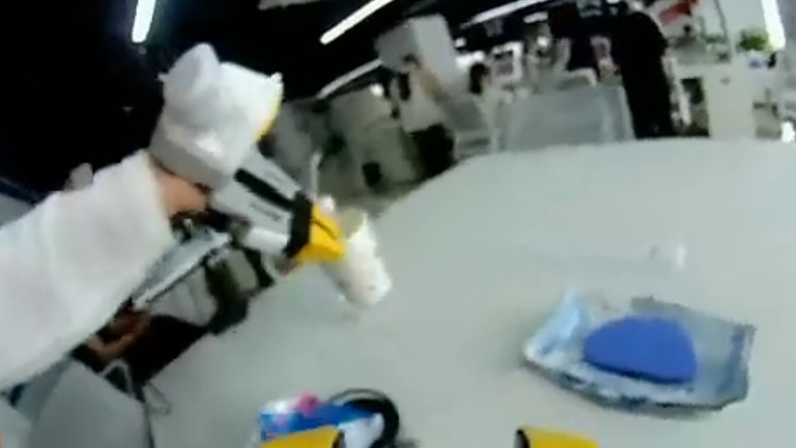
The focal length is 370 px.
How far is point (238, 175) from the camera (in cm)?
24.5
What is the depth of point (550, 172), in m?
0.823
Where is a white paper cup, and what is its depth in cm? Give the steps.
Pixel: (359, 275)
Edge pixels: (338, 216), (369, 305)
Size in the image = sqrt((369 - 338)^2 + (305 - 216)^2) = 94 px
Actual size ≈ 9.4 cm
Distance = focal length * actual size / size in the image = 370 * 9.4 / 94 = 37.0 cm
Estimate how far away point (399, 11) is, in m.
4.020
